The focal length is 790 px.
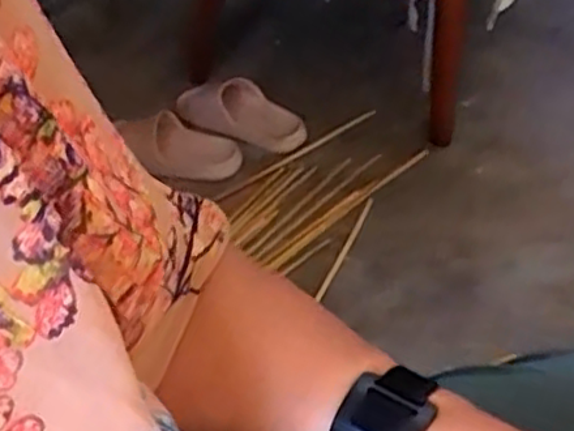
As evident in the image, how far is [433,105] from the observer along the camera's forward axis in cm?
127.7

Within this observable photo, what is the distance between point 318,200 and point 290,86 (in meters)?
0.370

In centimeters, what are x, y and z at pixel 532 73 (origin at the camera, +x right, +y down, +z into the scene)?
(46.1, -26.6, 150.4)

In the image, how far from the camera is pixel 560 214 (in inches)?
47.95

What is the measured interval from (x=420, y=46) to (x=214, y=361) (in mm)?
952

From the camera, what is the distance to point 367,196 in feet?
3.967

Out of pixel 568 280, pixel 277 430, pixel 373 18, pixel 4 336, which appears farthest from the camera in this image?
pixel 373 18

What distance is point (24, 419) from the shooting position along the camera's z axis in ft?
0.651

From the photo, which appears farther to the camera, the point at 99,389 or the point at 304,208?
the point at 304,208

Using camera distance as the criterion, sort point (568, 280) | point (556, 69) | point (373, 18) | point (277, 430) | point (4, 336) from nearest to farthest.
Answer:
point (4, 336) → point (277, 430) → point (568, 280) → point (373, 18) → point (556, 69)

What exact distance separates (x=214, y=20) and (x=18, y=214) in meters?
1.476

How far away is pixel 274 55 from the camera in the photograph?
5.061 ft

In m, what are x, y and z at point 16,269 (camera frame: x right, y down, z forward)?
(-0.071, 0.014, 0.204)

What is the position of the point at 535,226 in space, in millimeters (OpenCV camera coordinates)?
(380, 17, 1228)

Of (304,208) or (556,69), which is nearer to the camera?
(304,208)

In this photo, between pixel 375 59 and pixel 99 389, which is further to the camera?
pixel 375 59

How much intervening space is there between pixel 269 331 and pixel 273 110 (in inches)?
38.28

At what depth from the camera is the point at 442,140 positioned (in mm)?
1289

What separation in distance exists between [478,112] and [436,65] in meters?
0.240

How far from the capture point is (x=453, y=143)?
131.0cm

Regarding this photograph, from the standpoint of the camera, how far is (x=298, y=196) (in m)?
1.248

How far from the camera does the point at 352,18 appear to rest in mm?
1336
